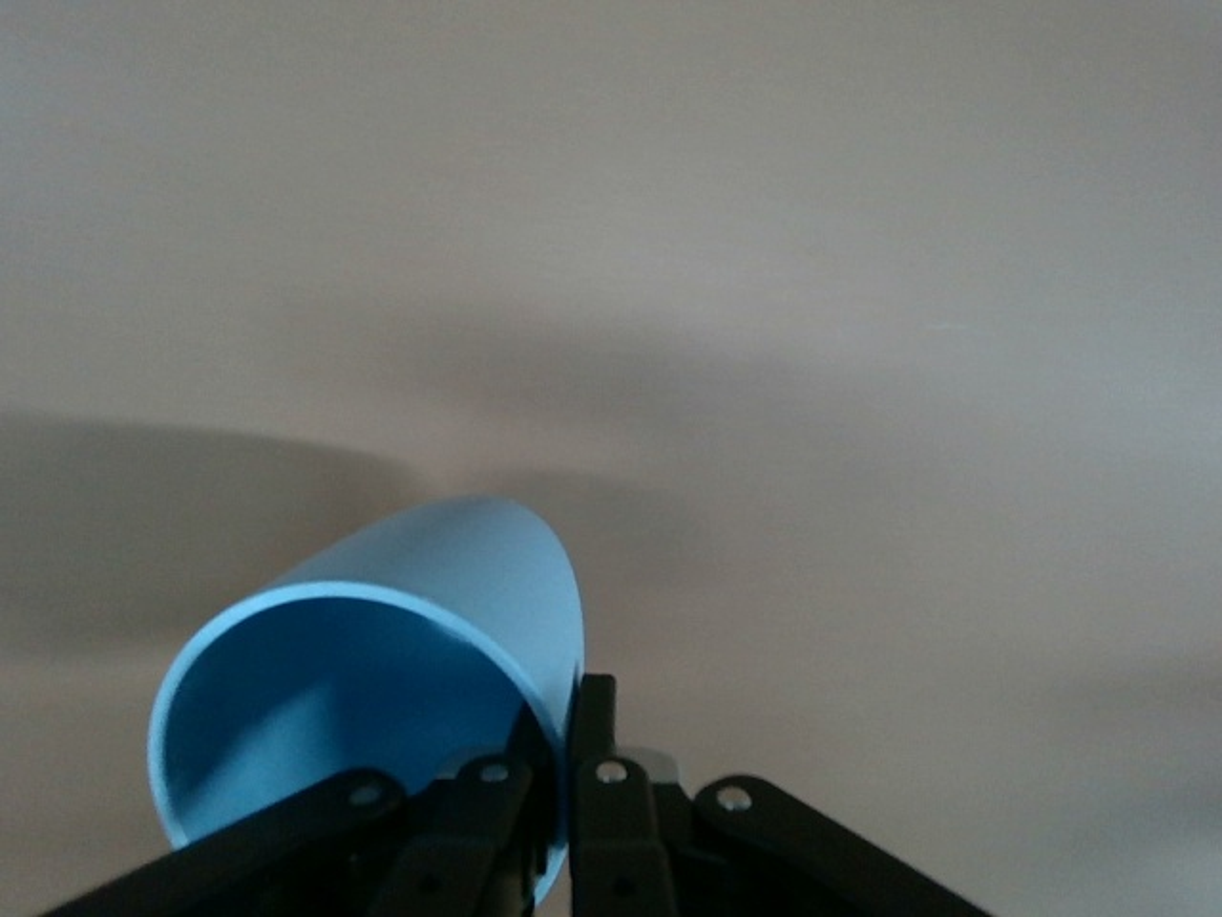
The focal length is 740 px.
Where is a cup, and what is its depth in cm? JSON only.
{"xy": [382, 707], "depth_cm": 18.7}
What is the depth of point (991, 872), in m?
0.48
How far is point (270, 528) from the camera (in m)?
0.25
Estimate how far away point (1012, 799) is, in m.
0.46
